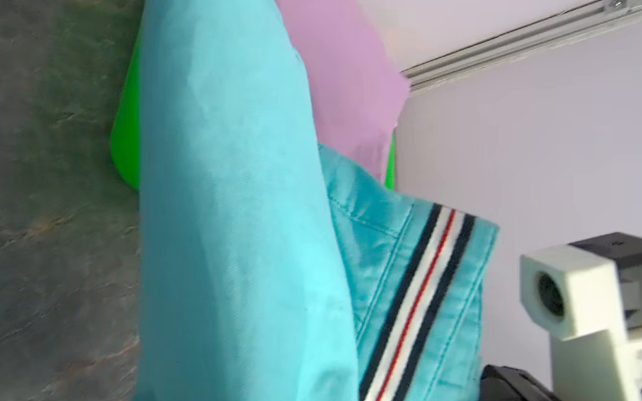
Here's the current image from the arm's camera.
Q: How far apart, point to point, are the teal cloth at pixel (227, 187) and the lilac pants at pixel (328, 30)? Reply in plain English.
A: The 3D distance between the teal cloth at pixel (227, 187) and the lilac pants at pixel (328, 30) comes to 0.349m.
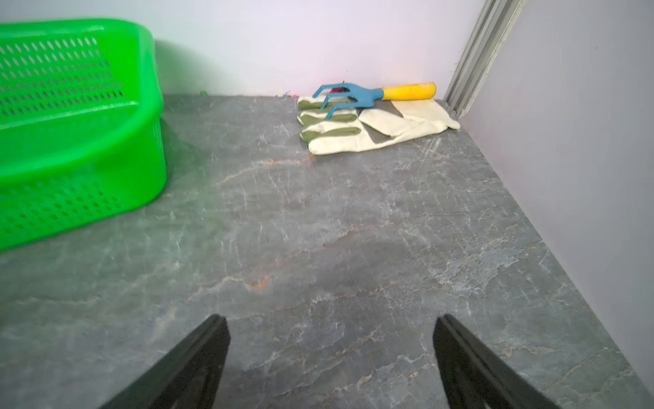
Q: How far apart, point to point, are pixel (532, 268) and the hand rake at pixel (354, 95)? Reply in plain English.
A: The 3D distance between pixel (532, 268) and the hand rake at pixel (354, 95) comes to 0.302m.
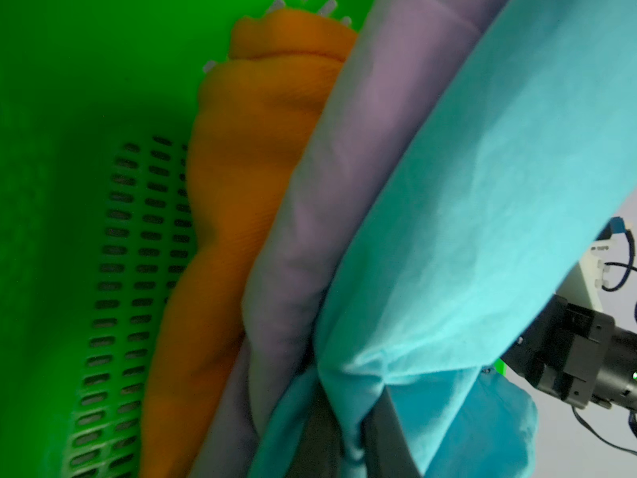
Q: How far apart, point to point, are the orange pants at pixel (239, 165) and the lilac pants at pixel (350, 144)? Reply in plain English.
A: The 3D distance between the orange pants at pixel (239, 165) and the lilac pants at pixel (350, 144) comes to 0.043m.
